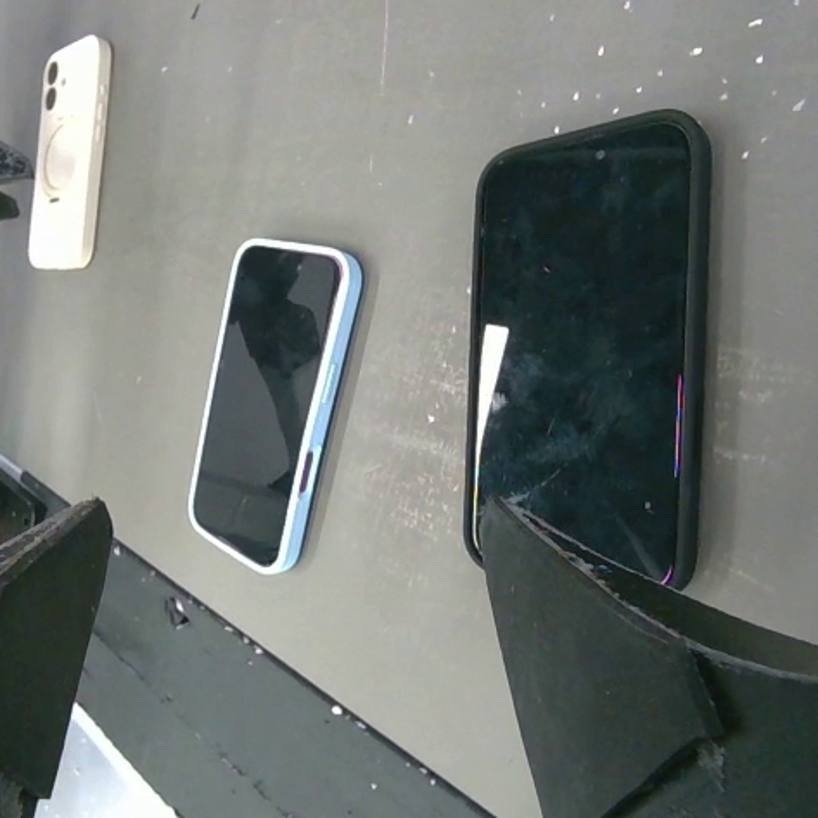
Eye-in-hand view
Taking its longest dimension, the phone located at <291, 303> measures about 5.9 in.
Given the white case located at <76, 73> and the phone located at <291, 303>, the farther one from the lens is the white case.
